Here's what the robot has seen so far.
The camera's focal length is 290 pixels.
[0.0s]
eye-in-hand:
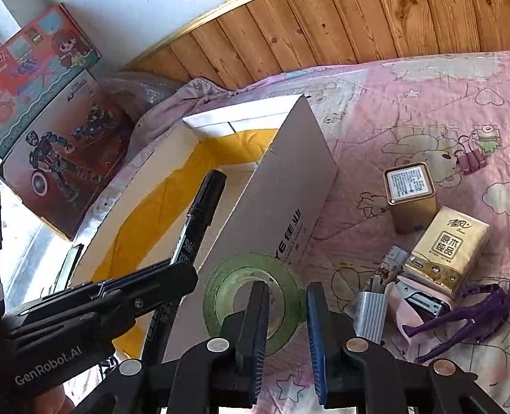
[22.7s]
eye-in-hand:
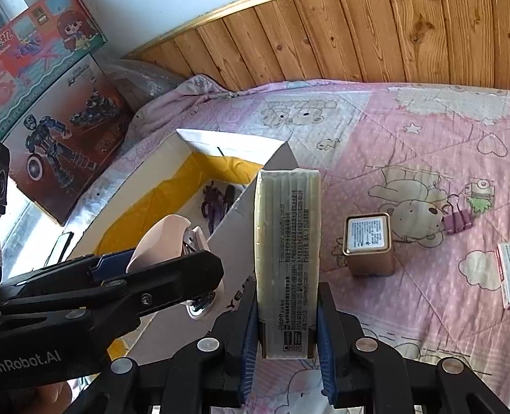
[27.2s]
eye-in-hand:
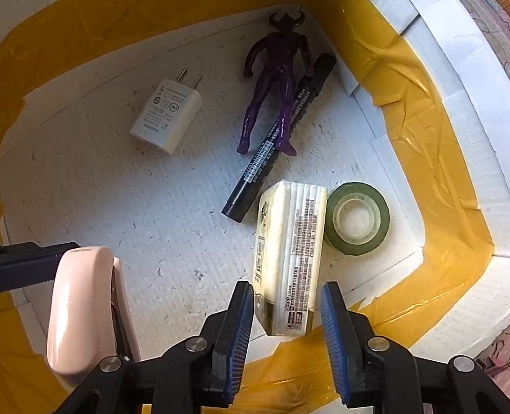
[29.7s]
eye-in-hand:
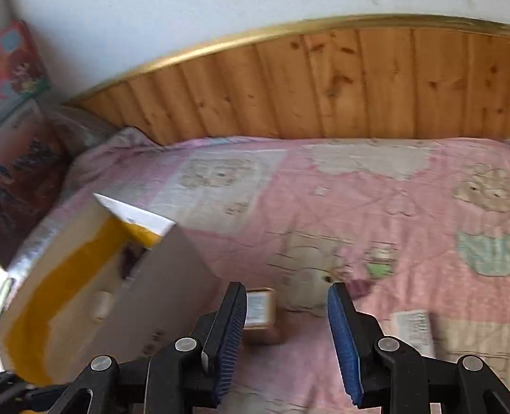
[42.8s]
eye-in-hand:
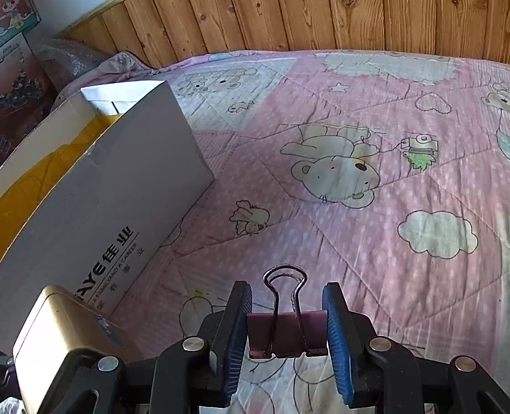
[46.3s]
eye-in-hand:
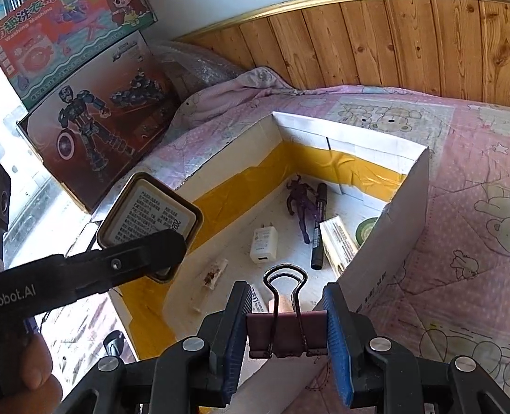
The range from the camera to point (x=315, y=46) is 562 millimeters.
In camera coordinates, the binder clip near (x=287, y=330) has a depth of 104 millimeters.
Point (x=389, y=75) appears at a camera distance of 510 millimeters.
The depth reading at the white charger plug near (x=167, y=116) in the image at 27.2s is 165 millimeters.
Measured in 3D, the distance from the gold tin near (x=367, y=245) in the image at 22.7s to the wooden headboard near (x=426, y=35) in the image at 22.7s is 408 millimeters.
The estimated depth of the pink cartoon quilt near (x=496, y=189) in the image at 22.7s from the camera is 257 millimeters.
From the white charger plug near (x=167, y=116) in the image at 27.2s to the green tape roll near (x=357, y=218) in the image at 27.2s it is 137 millimeters.
